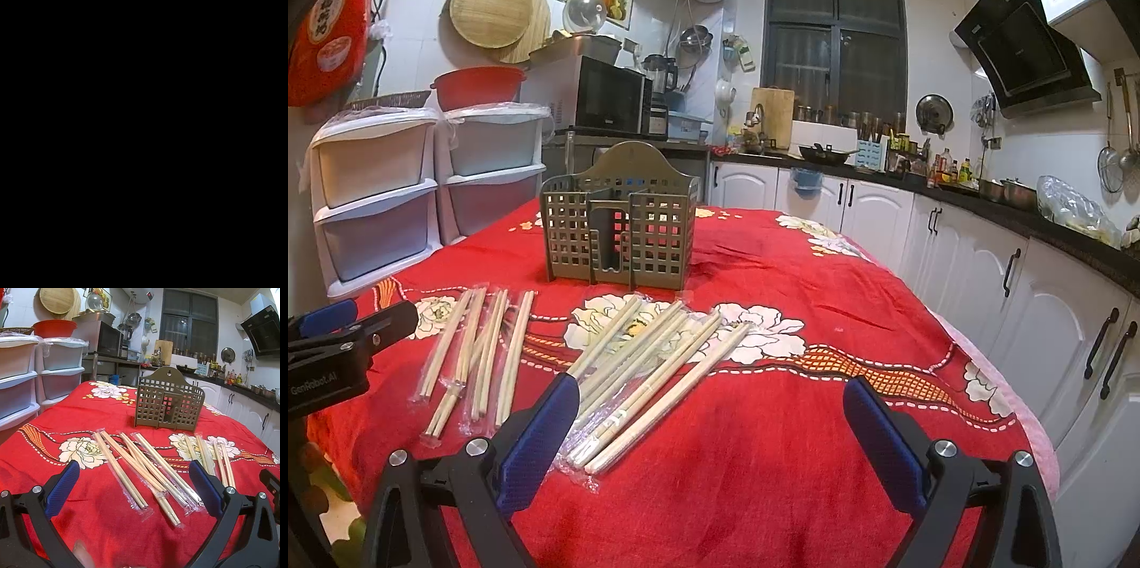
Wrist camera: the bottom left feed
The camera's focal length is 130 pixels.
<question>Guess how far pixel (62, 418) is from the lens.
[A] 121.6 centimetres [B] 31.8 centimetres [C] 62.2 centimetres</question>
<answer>B</answer>
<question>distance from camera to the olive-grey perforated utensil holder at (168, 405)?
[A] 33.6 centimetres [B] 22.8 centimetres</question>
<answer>A</answer>
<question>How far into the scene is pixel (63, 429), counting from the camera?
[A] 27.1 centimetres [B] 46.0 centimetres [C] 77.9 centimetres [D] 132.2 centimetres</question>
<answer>A</answer>
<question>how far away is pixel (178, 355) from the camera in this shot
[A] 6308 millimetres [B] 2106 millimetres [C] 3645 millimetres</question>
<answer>B</answer>
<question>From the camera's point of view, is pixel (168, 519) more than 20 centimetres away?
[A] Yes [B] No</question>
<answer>B</answer>
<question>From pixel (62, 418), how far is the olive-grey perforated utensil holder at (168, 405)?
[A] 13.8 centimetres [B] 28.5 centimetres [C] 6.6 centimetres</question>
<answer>B</answer>
